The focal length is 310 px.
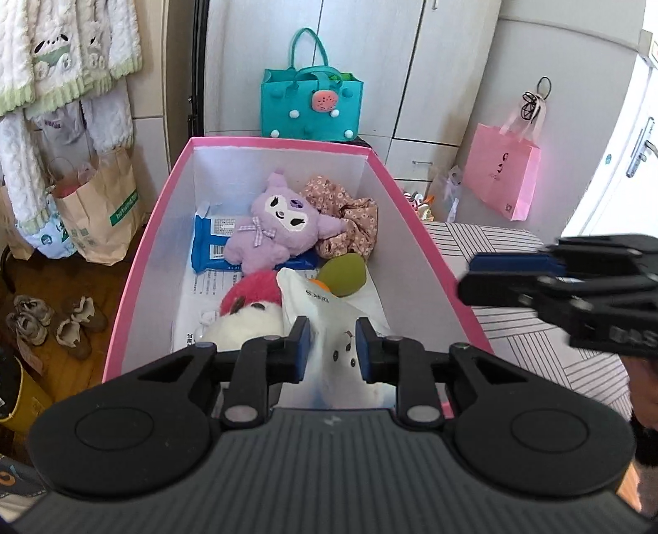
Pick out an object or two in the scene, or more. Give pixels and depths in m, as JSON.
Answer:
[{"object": "green soft toy", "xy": [343, 274], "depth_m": 0.293}, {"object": "blue wipes pack", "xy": [212, 241], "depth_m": 0.311}, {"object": "pink gift bag", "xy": [501, 175], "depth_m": 0.901}, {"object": "purple plush", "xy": [279, 229], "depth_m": 0.289}, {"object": "striped tablecloth", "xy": [537, 349], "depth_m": 0.299}, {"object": "white soft-cotton tissue pack", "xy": [335, 328], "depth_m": 0.159}]

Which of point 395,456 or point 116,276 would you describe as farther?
point 116,276

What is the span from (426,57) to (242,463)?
121.3cm

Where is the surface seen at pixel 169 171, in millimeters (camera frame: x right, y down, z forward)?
(-642, -379, 1091)

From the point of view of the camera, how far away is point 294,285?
0.554 feet

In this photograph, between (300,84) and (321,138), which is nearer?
(300,84)

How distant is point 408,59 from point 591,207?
79.0 cm

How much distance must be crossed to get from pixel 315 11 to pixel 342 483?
106.4 cm

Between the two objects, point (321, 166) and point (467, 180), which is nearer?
point (321, 166)

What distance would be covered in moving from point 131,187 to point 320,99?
71.7 centimetres

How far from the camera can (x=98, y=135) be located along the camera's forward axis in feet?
2.588

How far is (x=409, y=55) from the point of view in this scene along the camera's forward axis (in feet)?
2.890

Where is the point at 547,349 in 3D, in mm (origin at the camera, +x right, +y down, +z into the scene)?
(265, 104, 300)

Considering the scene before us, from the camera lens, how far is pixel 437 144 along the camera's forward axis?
1.185 meters

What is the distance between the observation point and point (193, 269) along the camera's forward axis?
0.962 feet

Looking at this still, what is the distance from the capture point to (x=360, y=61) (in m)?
0.875

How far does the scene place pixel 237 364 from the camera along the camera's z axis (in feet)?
0.278

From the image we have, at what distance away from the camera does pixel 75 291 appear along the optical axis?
0.924m
